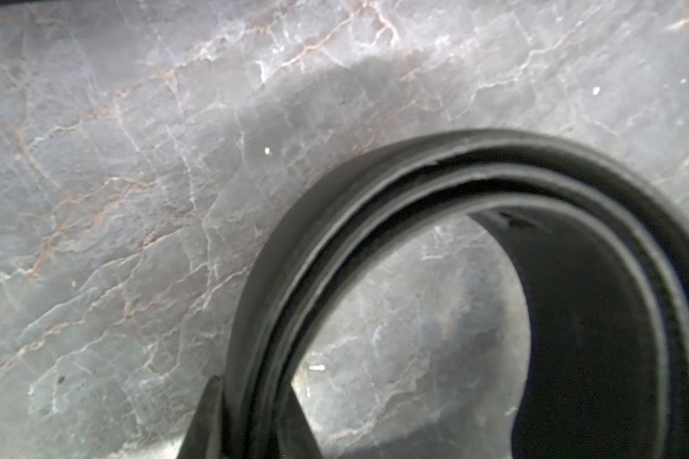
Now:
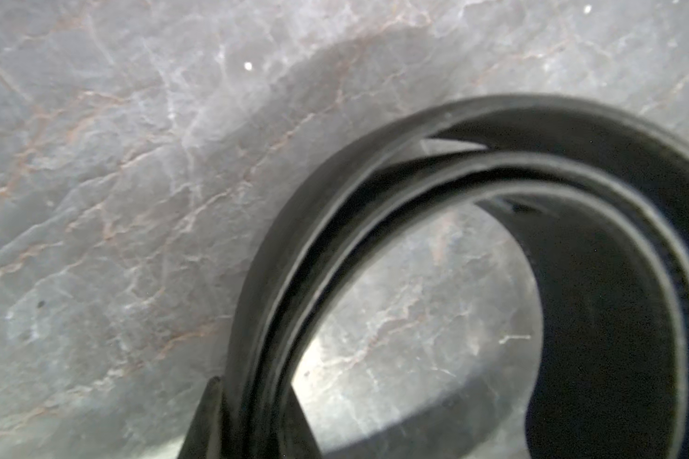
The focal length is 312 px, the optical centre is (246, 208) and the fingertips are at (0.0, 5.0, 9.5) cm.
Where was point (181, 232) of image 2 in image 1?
[197, 309]
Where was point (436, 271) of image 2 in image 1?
[444, 345]
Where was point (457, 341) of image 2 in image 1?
[464, 412]
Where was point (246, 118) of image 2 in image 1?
[263, 199]
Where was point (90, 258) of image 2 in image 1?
[110, 335]
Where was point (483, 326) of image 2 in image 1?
[489, 398]
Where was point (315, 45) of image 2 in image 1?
[332, 130]
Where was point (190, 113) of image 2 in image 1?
[210, 196]
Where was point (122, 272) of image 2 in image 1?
[140, 349]
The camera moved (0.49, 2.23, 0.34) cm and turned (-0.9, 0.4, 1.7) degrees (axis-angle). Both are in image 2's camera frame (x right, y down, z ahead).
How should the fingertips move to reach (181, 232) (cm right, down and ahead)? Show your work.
Match in image 1: (197, 309)
Lens distortion: small
Corrected for the turn = (197, 309) rotated by (0.9, -0.4, -1.7) degrees = (198, 305)
Shift in y = 305 − 232 = 73 px
Pixels from centre = 305 − 208 = 97 px
Depth = (focal length × move down − pixels from centre × move ahead) / shift = (312 × 2.23 − 97 × 0.34) / 73 = (695.76 − 32.98) / 73 = 662.78 / 73 = 9.1 cm
Right of the camera = (x − centre x) × depth / focal length = (181 − 246) × 9.1 / 312 = -1.9 cm
Down from the camera = (y − centre y) × depth / focal length = (232 − 208) × 9.1 / 312 = 0.7 cm
From the fingertips = (right, down, depth) − fingertips = (-1.9, 0.7, 9.1) − (0.0, 5.0, 9.5) = (-1.9, -4.3, -0.4) cm
Would closing now pinch that exact spot? no
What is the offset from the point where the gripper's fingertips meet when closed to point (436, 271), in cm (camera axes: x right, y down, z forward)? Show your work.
Match in image 1: (444, 345)
Lens distortion: small, but non-square pixels can throw off triangulation
Depth ≈ 11.5 cm
Right of the camera = (x − centre x) × depth / focal length = (436 − 246) × 11.5 / 312 = 7.0 cm
Down from the camera = (y − centre y) × depth / focal length = (271 − 208) × 11.5 / 312 = 2.3 cm
From the fingertips = (right, down, depth) − fingertips = (7.0, 2.3, 11.5) − (0.0, 5.0, 9.5) = (7.0, -2.7, 2.0) cm
Would closing now pinch that exact spot? no
